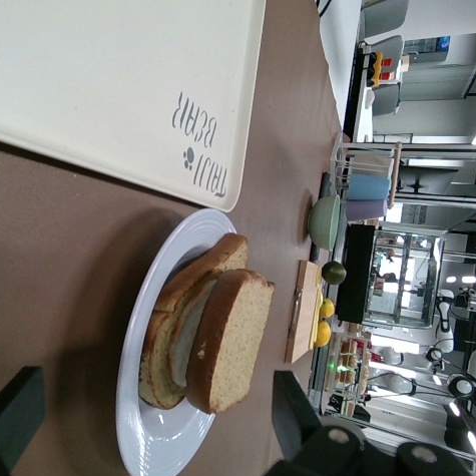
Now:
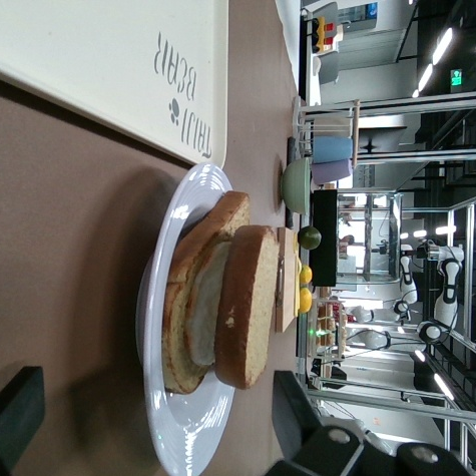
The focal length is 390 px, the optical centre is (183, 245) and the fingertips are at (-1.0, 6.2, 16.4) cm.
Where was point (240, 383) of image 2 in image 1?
[205, 408]
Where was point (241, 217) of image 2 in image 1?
[237, 258]
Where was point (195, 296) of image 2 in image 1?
[181, 325]
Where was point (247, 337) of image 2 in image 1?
[214, 369]
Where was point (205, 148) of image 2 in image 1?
[220, 188]
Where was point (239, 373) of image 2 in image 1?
[204, 399]
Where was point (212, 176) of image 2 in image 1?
[213, 221]
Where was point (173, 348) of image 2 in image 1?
[154, 367]
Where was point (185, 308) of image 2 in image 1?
[171, 334]
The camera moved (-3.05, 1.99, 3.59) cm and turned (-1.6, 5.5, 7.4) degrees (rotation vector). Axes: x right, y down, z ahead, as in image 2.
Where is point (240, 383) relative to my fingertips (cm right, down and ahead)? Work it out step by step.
Match in image 1: (205, 408)
Lens distortion: small
Corrected for the turn = (205, 408) rotated by (1.6, -5.5, -7.4) degrees = (187, 393)
Shift in x = 187 - 240 = -53 px
Pixels from centre = 187 - 183 = 4 px
Depth = (focal length × move right - pixels from centre × move ahead) / shift = (390 × (-3.05) - 4 × 3.59) / (-53) = (-1189.5 - 14.36) / (-53) = -1203.86 / (-53) = 22.7 cm
Right of the camera = (x - centre x) × depth / focal length = (240 - 183) × 22.7 / 390 = 3.3 cm
Down from the camera = (y - centre y) × depth / focal length = (383 - 245) × 22.7 / 390 = 8.0 cm
Offset = (right, down, depth) - fingertips = (3.3, 8.0, 22.7) - (-1.0, 6.2, 16.4) = (4.3, 1.8, 6.3) cm
Would closing now pinch that exact spot? no
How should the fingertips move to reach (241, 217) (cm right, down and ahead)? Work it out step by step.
Match in image 1: (237, 258)
Lens distortion: small
Corrected for the turn = (237, 258) rotated by (1.6, -5.5, -7.4) degrees = (200, 242)
Shift in x = 200 - 241 = -41 px
Pixels from centre = 200 - 183 = 17 px
Depth = (focal length × move right - pixels from centre × move ahead) / shift = (390 × (-3.05) - 17 × 3.59) / (-41) = (-1189.5 - 61.03) / (-41) = -1250.53 / (-41) = 30.5 cm
Right of the camera = (x - centre x) × depth / focal length = (241 - 183) × 30.5 / 390 = 4.5 cm
Down from the camera = (y - centre y) × depth / focal length = (217 - 245) × 30.5 / 390 = -2.2 cm
Offset = (right, down, depth) - fingertips = (4.5, -2.2, 30.5) - (-1.0, 6.2, 16.4) = (5.5, -8.4, 14.1) cm
Would closing now pinch that exact spot? no
